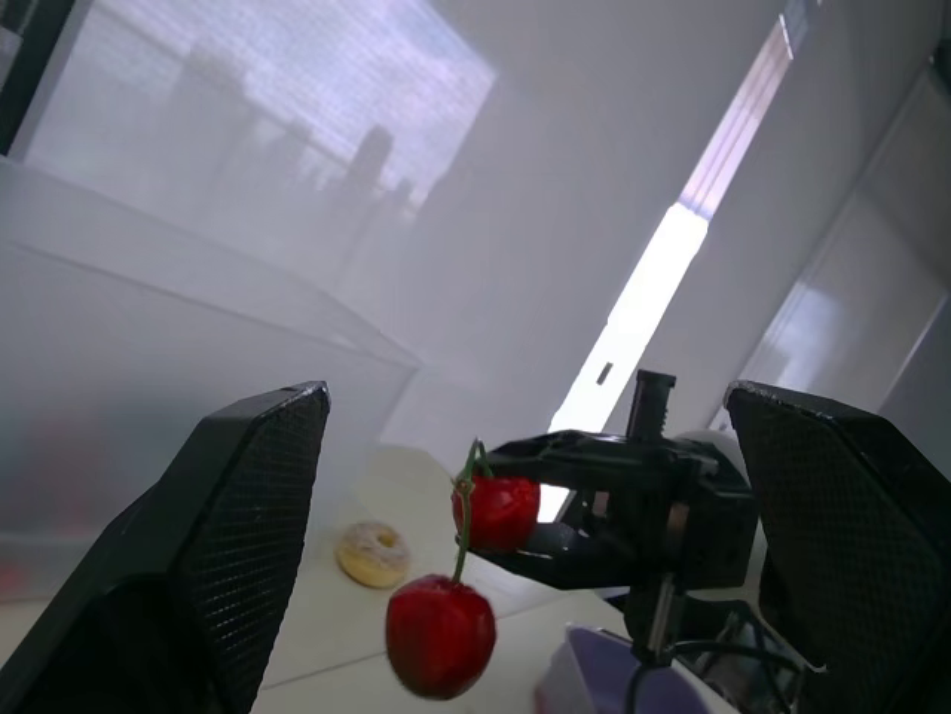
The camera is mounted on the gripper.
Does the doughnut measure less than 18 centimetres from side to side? yep
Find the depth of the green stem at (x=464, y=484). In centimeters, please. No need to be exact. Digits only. 19
